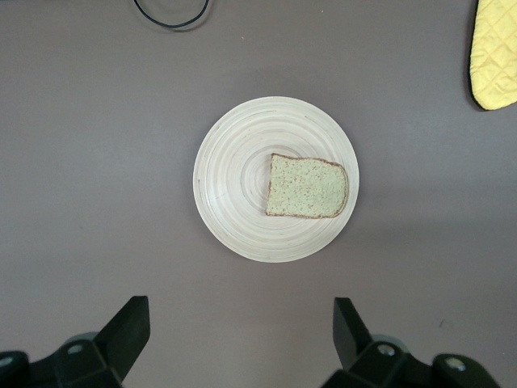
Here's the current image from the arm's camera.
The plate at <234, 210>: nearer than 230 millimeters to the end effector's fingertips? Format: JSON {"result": false}
